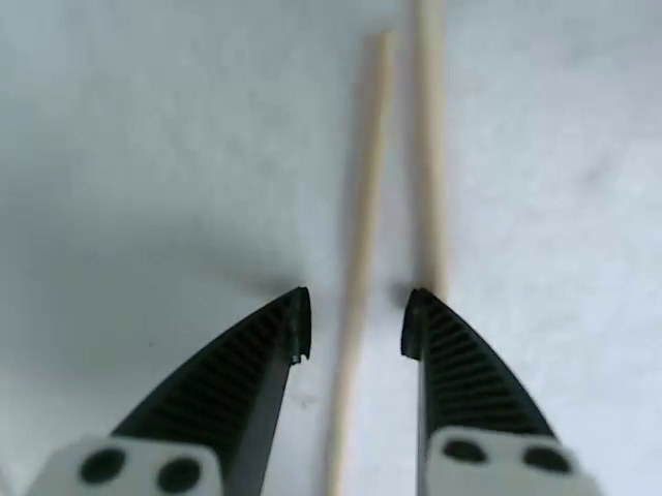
How far are pixel (107, 339) and pixel (382, 419) from each other, in cm?
about 9.3 cm
Where along the depth axis is pixel (643, 28), counting from the camera, in cm?
about 11.6 cm
What's the distance to pixel (122, 336) from the camera position, in cm?
about 14.8 cm
Along the viewing direction, how far away is pixel (531, 168), in cm?
about 12.8 cm
